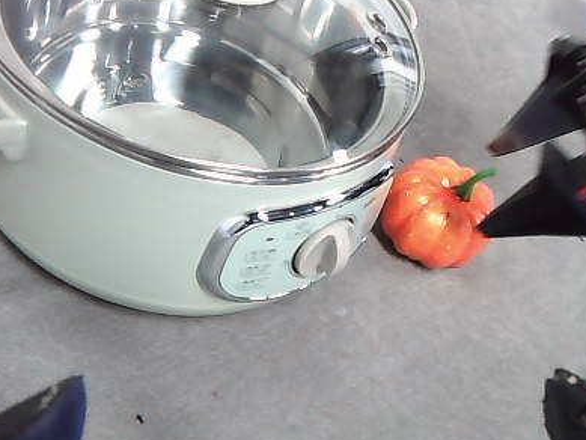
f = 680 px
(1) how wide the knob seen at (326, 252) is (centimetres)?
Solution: 3.9 centimetres
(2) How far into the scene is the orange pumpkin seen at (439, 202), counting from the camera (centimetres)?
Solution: 46.8 centimetres
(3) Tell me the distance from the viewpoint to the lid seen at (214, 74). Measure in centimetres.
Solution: 48.6 centimetres
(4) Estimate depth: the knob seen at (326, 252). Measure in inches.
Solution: 14.1 inches
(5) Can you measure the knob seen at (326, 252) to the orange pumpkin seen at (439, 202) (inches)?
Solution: 5.5 inches
